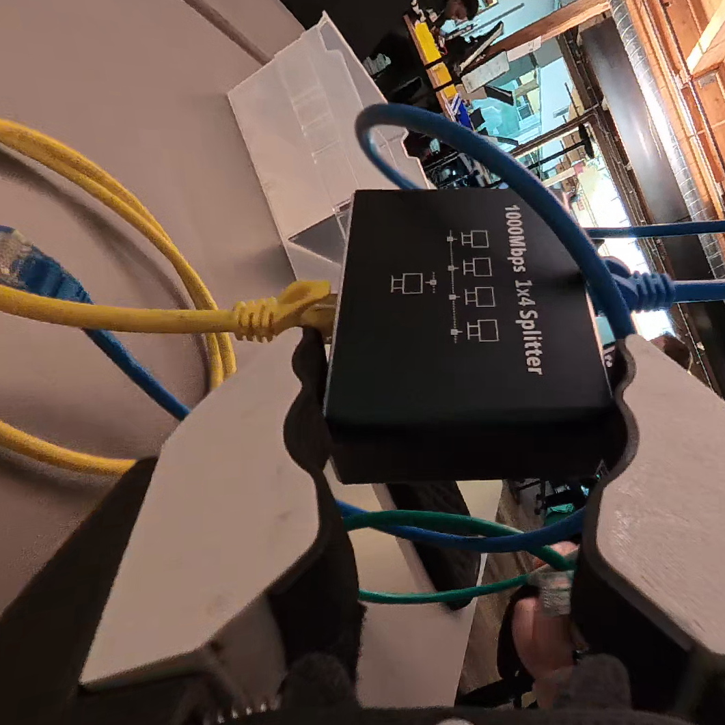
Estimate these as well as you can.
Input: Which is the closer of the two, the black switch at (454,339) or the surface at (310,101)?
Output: The black switch at (454,339).
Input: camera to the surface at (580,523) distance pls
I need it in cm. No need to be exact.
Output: It's roughly 15cm from the lens.
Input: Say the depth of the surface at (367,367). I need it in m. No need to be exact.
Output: Estimated at 0.12m.
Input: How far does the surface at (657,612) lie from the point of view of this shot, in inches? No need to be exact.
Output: Close to 2in.
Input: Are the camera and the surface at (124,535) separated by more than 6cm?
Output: yep
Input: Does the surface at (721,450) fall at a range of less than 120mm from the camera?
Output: yep
